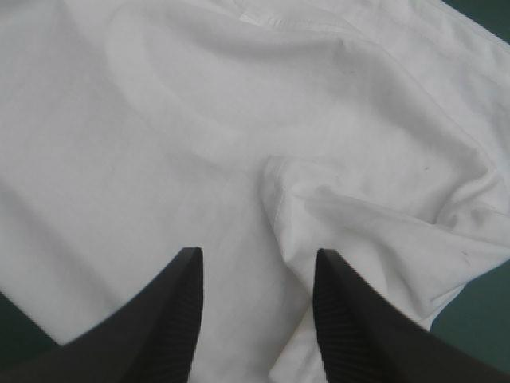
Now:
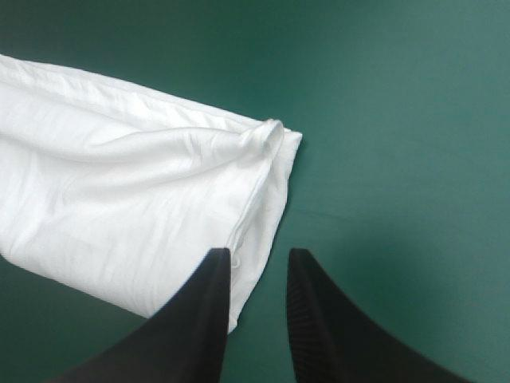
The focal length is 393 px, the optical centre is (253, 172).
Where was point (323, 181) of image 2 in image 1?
out of view
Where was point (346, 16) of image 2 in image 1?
out of view
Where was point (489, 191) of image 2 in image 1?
out of view
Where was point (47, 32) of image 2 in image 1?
out of view
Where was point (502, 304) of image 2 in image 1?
out of view
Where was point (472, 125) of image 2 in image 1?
out of view
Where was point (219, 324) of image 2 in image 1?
on the gripper
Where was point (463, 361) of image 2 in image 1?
out of view
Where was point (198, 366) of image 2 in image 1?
on the gripper
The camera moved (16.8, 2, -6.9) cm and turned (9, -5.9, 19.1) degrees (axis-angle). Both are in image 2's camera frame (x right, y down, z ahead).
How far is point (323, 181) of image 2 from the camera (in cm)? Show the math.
Same point in image 1: out of view, so can't triangulate
Depth ≈ 26.3 cm
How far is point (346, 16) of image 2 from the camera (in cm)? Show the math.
Same point in image 1: out of view, so can't triangulate
Depth ≈ 28.2 cm
